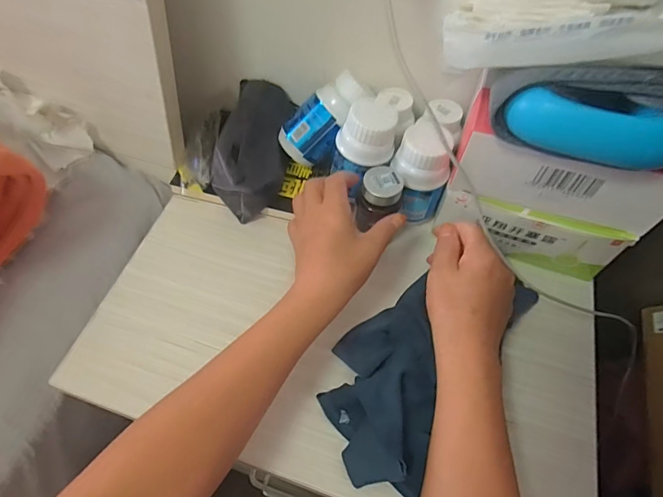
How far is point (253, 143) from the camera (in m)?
0.442
